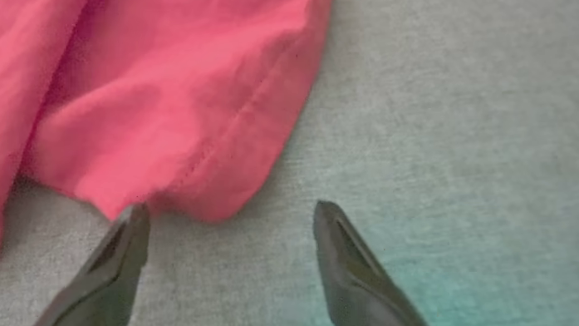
Query: The point at [478, 113] to the point at [107, 319], how far (inches)?
Result: ~4.9 inches
Query: Camera distance of the point at [448, 271] (inches)?
Result: ~4.3 inches
Query: Which is the more faraway one, the point at [414, 224] or the point at [107, 319]?
Result: The point at [414, 224]
Query: between the point at [39, 107] and the point at [341, 273] which is further from camera
Result: The point at [39, 107]
